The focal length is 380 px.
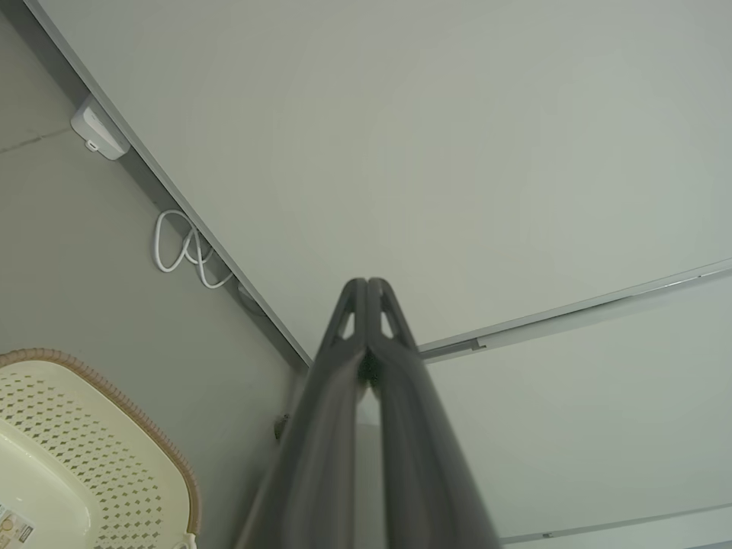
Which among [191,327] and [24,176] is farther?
[191,327]

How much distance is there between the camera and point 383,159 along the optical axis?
65.7 centimetres

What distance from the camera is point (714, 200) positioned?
65.6cm

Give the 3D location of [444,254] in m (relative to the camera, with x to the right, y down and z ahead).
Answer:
(0.164, -0.043, 0.765)

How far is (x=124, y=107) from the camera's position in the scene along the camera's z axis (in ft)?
2.060

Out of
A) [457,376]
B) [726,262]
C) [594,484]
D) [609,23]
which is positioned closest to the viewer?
[609,23]

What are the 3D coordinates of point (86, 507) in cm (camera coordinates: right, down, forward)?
(-35.0, 29.2, 46.5)

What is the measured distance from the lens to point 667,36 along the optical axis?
515 millimetres

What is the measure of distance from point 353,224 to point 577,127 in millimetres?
431

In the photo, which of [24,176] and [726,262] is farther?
[726,262]

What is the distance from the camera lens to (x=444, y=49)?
551mm

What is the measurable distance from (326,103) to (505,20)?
0.978 ft

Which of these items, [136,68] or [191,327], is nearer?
[136,68]

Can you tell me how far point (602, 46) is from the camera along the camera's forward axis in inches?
20.92

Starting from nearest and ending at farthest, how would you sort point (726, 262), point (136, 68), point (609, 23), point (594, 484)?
1. point (609, 23)
2. point (136, 68)
3. point (726, 262)
4. point (594, 484)

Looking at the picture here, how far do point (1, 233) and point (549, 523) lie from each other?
1873 mm

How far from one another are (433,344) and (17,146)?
2.835 ft

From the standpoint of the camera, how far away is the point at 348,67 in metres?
0.574

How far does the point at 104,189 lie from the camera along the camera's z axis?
65.4 cm

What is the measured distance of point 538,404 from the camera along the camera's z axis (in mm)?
1028

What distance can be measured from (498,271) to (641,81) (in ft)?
1.341

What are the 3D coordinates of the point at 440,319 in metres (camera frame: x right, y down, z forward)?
(0.176, 0.106, 0.874)

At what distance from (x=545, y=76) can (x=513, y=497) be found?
1.397 m
